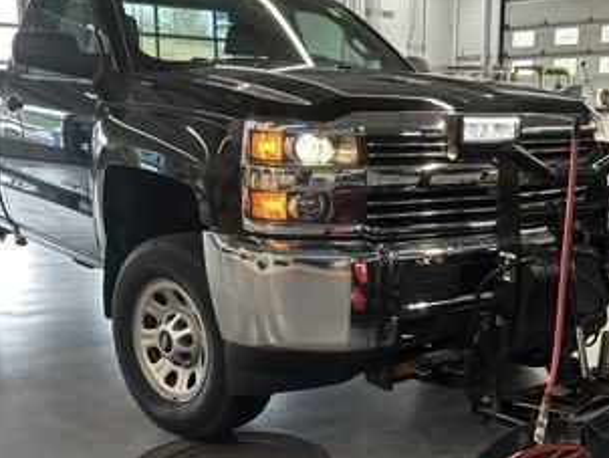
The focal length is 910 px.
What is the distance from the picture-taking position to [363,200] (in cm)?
279

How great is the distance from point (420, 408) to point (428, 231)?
128cm

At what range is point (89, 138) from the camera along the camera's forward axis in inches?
148

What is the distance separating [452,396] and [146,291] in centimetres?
147

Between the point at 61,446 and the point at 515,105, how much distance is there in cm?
212

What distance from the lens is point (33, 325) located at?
5.47 meters

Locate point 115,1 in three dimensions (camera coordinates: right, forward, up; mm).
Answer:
(-769, 3962, 939)

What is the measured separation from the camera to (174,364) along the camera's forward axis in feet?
11.4

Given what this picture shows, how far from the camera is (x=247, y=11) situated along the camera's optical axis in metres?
4.17

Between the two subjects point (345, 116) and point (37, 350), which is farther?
point (37, 350)

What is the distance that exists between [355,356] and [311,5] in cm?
221

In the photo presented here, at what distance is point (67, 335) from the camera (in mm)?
5234

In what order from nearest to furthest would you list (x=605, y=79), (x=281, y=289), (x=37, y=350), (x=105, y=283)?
(x=281, y=289)
(x=105, y=283)
(x=37, y=350)
(x=605, y=79)

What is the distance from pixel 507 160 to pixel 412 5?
1951cm

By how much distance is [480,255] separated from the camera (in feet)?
9.56

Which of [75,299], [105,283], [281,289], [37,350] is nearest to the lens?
[281,289]

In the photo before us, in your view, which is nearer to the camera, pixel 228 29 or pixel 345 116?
pixel 345 116

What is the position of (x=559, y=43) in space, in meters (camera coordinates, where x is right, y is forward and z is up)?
(5.40, 19.04, 3.94)

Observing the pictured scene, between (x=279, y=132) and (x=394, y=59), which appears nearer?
(x=279, y=132)

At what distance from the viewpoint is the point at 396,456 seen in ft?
11.0

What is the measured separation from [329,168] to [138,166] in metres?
0.91

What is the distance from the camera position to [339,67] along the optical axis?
13.1ft

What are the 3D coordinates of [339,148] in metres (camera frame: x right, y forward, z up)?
(0.11, 2.77, 0.24)
